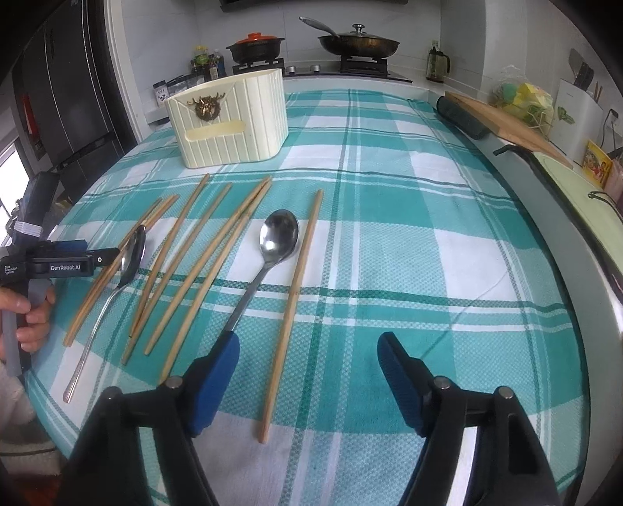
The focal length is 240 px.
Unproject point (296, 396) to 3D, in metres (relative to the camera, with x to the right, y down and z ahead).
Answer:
(-0.006, 0.076, 0.128)

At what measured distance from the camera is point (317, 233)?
8.26 inches

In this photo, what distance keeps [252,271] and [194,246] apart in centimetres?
7.2

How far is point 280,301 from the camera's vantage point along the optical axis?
0.171 metres

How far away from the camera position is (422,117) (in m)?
0.436

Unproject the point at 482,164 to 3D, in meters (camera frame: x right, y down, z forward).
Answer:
(0.300, -0.181, 0.299)

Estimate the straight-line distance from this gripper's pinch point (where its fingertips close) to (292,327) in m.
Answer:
0.030

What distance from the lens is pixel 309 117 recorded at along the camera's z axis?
0.424 m

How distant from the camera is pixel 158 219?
247 millimetres

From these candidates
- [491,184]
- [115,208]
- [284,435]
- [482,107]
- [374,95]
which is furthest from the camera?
[374,95]

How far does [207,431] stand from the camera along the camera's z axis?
11.3 cm

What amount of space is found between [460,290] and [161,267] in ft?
0.860

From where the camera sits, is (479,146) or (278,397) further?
(479,146)

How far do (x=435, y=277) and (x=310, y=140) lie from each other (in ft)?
0.947

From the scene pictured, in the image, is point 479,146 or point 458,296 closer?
point 458,296

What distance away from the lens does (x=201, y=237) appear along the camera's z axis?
219 mm

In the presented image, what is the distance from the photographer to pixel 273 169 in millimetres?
289

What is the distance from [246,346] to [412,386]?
11.1cm

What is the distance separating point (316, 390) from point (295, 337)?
38 millimetres

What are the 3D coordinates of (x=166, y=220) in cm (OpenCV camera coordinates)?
(-16.6, -5.7, 24.3)

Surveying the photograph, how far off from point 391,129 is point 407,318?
377mm

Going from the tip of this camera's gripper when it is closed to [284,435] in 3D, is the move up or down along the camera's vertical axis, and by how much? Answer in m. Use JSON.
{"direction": "down", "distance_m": 0.059}

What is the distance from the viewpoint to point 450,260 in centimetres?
18.1

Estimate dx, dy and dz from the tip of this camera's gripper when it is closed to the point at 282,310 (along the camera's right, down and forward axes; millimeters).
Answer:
(-18, -8, 37)

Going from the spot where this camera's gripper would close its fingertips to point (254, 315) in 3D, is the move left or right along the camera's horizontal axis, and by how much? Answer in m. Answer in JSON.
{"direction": "left", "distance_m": 0.038}

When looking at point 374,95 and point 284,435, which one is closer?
point 284,435

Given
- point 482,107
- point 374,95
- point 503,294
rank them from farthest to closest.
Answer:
point 374,95, point 482,107, point 503,294
